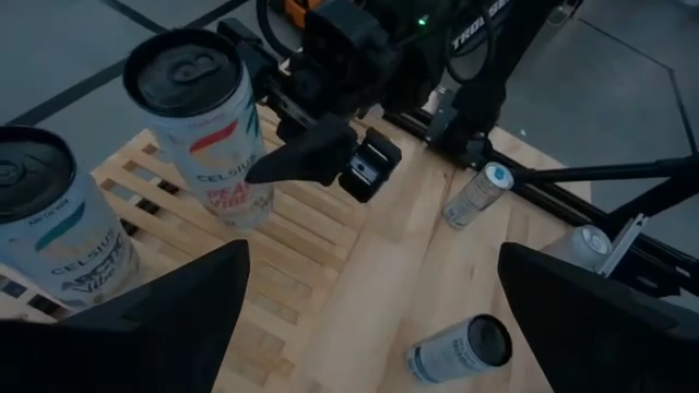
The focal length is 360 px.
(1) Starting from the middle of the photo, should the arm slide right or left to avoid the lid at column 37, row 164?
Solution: Right
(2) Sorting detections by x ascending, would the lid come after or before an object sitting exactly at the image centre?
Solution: Before
